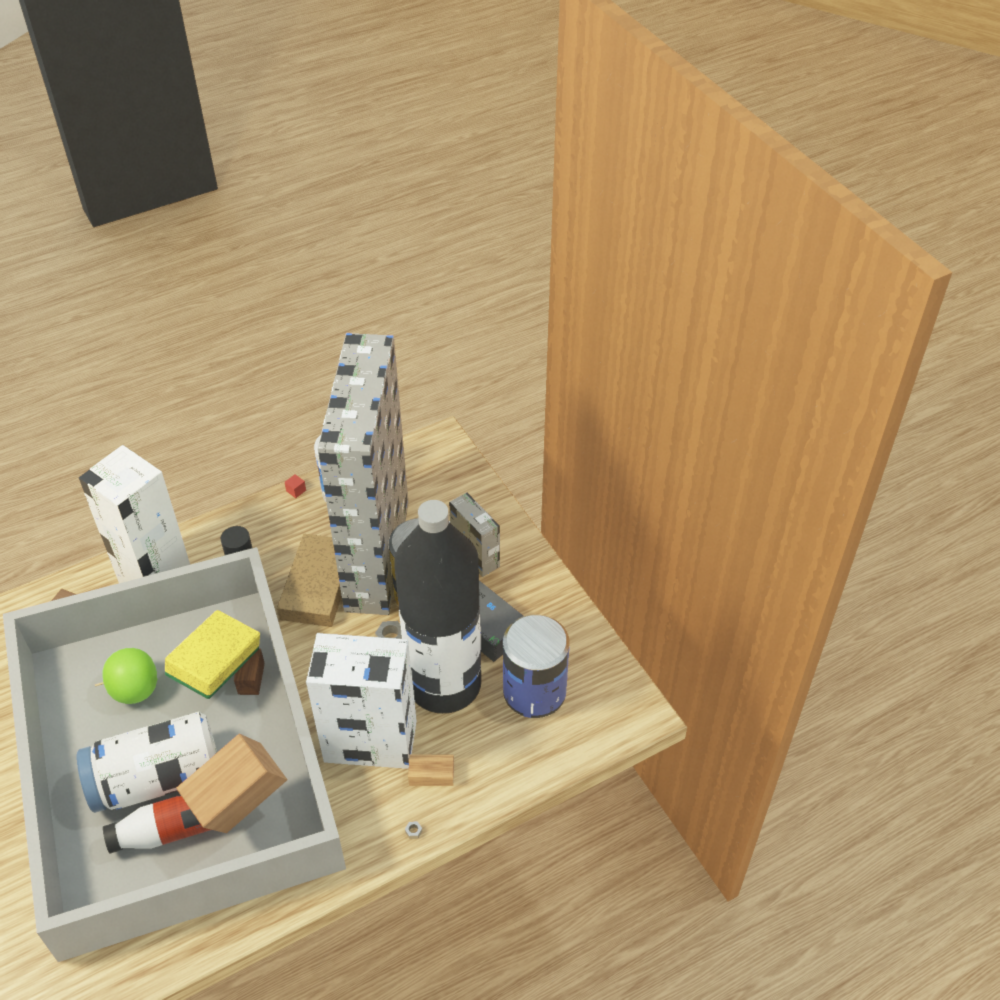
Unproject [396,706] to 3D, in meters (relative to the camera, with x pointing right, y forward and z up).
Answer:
(-0.108, 1.298, -0.215)

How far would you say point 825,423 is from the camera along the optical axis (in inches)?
48.93

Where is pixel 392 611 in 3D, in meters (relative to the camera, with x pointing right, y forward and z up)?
(-0.133, 1.540, -0.138)

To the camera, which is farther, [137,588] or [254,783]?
[137,588]

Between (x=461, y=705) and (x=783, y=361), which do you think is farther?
(x=461, y=705)

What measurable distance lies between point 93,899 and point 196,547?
1.552ft

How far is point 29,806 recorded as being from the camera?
1.287 meters

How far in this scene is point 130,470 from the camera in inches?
56.01

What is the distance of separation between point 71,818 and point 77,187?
7.043 ft

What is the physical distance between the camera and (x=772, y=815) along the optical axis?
2071mm

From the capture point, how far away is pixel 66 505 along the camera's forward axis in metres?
2.520

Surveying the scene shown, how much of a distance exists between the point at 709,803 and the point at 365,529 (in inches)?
31.25

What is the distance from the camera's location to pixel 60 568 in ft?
7.923

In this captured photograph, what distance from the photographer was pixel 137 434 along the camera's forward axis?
2.651 metres

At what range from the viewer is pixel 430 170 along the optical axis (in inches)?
129.19

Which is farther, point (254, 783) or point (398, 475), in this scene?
point (398, 475)

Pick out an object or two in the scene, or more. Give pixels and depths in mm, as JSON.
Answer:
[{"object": "jar", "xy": [144, 762], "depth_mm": 1320}, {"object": "can", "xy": [535, 665], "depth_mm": 1358}]

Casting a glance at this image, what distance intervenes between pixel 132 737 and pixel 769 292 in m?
0.815
